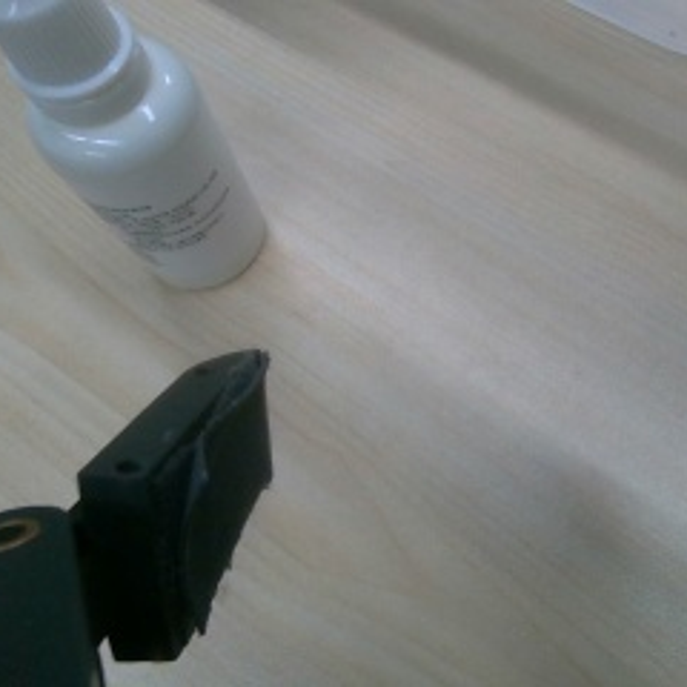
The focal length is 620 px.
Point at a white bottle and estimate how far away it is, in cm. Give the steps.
Pixel: (121, 127)
Endpoints: (52, 165), (197, 89)
Span in pixels = √((197 - 52)² + (165 - 89)²) = 164 px
True span ≈ 2.8 cm
Depth = focal length · true span / span in pixels = 620 · 2.8 / 164 = 10.6 cm
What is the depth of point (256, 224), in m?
0.148
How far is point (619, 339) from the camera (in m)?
0.145
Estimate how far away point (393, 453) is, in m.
0.138
